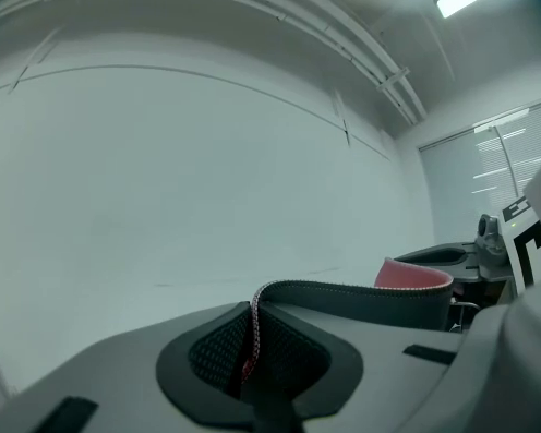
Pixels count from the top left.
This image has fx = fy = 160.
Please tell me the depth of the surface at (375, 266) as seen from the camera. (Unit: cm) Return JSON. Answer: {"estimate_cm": 121.2}
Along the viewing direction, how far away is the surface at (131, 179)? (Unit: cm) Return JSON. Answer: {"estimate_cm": 49.5}
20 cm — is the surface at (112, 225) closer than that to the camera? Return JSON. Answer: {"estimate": false}
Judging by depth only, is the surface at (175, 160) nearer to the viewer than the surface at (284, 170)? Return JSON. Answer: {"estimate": true}
